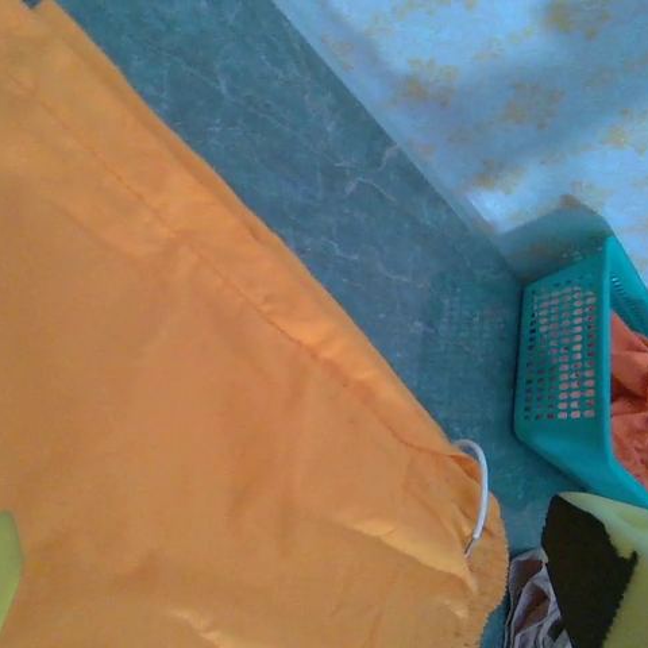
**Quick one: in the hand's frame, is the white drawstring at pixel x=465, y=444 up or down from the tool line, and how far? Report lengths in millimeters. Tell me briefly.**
Move 207mm down.

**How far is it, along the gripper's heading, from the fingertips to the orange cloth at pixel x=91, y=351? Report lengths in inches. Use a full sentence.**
The fingertips would draw even with the orange cloth at pixel x=91, y=351 after a forward move of 5.8in.

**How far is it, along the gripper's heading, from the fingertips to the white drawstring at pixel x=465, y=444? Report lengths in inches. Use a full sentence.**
The fingertips would draw even with the white drawstring at pixel x=465, y=444 after a forward move of 11.2in.

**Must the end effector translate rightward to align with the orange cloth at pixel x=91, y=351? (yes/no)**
no

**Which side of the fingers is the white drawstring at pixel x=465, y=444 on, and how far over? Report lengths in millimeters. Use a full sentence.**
Laterally, the white drawstring at pixel x=465, y=444 lies away from the gripper tips by 154mm right.

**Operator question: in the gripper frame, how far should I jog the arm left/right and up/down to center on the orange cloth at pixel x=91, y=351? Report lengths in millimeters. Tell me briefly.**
Move 87mm left and 47mm down.

